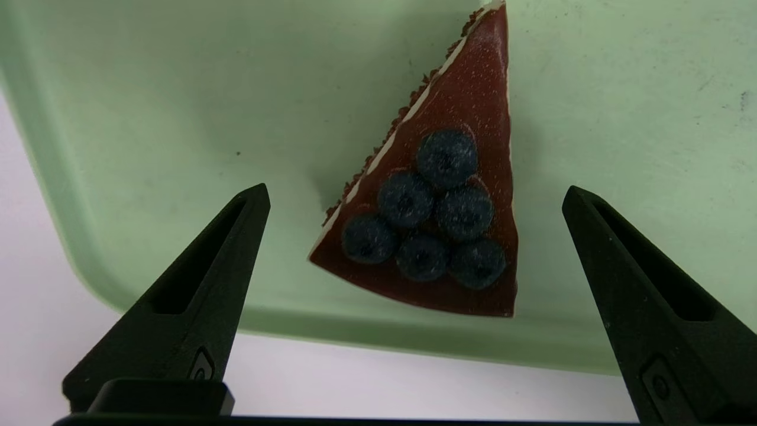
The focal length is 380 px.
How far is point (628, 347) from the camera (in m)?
0.084
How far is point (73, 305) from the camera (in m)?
0.216
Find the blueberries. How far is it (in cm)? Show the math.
Position in the image: (421, 257)
Endpoints: (399, 251), (446, 265)
Apparent span = sqrt((446 - 399)^2 + (265 - 251)^2) = 49 px
Physical span ≈ 1.4 cm
Depth = focal length * physical span / apparent span = 380 * 1.4 / 49 = 10.9 cm
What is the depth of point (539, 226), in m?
0.154
